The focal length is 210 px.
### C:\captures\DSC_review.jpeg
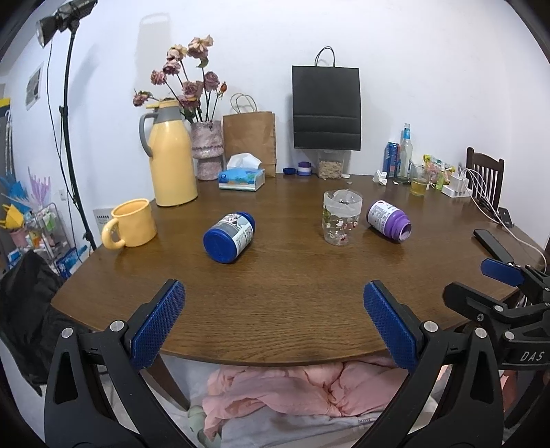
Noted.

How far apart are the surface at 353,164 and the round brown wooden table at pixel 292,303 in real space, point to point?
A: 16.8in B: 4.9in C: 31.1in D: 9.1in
C
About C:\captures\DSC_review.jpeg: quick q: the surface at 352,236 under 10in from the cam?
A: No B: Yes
A
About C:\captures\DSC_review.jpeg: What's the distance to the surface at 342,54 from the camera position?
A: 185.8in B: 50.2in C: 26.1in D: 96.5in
C
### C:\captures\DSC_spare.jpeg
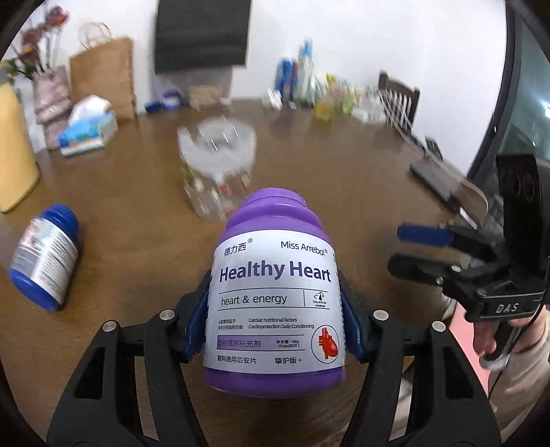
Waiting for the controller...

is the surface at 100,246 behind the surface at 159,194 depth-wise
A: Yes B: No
B
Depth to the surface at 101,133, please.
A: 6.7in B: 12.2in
B
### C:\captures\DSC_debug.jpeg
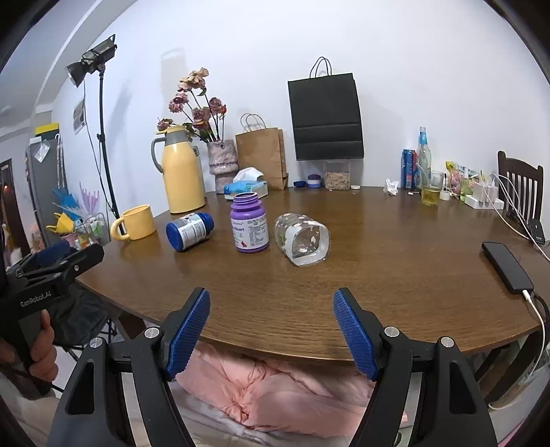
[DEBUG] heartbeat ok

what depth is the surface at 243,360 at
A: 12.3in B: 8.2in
A
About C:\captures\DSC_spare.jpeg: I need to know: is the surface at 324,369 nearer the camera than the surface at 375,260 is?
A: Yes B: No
A
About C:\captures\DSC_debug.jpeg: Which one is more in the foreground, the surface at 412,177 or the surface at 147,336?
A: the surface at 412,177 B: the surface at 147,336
B
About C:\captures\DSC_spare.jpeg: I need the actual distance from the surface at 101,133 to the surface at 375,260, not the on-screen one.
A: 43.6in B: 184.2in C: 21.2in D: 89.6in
C
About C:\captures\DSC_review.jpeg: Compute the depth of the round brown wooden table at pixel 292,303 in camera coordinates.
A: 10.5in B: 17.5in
A
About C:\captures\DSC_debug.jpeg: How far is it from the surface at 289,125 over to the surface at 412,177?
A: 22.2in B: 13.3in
A
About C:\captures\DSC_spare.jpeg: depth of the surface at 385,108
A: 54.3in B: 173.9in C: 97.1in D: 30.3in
D
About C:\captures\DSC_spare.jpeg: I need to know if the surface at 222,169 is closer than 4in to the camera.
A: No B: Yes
A
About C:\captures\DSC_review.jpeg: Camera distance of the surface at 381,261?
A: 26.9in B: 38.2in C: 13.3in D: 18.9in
C
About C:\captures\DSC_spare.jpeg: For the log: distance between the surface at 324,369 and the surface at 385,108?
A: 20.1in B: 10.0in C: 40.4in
C
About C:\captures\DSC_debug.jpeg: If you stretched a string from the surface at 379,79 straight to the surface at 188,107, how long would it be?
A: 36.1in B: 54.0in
A
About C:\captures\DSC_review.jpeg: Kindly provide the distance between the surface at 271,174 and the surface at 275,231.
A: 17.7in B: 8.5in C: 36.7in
A
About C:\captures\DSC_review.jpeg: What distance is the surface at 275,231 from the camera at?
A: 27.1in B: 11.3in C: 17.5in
C
